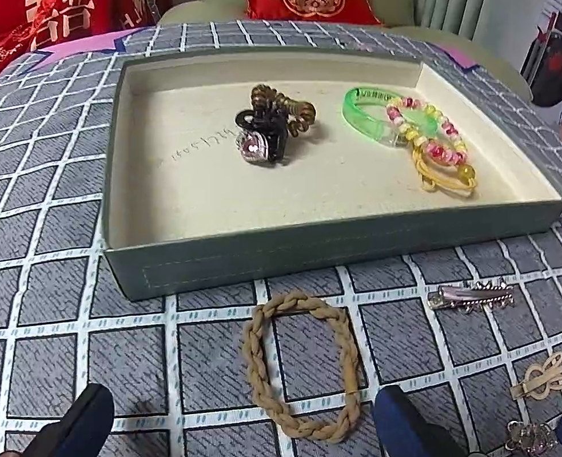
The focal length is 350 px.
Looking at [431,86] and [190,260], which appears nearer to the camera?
[190,260]

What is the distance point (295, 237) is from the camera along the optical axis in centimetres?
13.8

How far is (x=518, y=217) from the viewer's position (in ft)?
0.596

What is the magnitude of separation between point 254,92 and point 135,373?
0.192 metres

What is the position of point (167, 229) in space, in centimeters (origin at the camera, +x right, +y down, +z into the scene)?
(-5.6, -0.1, 16.8)

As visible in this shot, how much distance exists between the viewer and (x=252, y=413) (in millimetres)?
115

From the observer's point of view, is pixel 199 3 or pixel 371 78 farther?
pixel 199 3

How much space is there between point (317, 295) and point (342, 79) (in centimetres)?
24.4

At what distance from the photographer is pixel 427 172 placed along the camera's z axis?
0.214 metres

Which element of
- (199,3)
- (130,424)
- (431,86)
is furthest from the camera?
(199,3)

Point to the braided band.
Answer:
[302,363]

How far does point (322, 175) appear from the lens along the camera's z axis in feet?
0.681

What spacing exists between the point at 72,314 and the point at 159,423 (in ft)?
0.208

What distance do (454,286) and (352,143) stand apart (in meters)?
0.119

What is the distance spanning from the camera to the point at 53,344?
0.400 ft

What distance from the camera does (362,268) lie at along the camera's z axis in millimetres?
167

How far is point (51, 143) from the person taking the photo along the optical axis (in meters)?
0.222

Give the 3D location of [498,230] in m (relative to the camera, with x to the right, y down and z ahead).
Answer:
(0.133, -0.004, 0.187)
